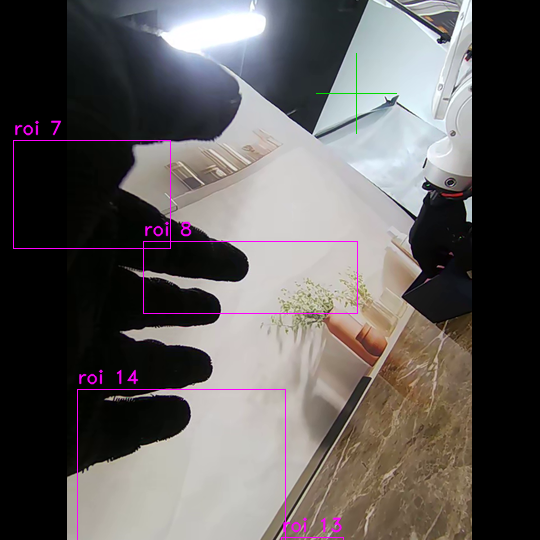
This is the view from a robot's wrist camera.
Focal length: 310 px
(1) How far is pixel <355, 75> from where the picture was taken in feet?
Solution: Around 9.3 ft
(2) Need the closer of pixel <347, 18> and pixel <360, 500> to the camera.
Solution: Pixel <360, 500>
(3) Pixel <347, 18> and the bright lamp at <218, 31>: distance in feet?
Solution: Around 4.5 ft
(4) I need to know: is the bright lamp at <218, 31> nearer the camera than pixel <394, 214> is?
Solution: No
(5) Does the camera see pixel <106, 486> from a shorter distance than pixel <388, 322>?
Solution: Yes
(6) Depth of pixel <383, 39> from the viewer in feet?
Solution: Around 8.4 ft
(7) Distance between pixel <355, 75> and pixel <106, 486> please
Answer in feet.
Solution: Around 10.9 ft
